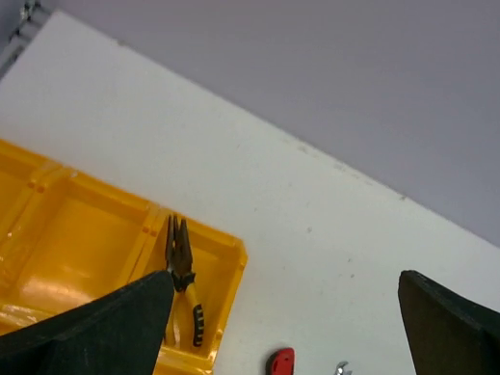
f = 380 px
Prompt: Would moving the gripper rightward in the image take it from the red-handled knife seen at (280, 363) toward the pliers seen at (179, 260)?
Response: no

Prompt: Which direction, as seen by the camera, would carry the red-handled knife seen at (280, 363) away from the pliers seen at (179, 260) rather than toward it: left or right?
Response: right

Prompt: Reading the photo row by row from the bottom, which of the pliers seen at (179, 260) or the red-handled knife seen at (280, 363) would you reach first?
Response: the red-handled knife

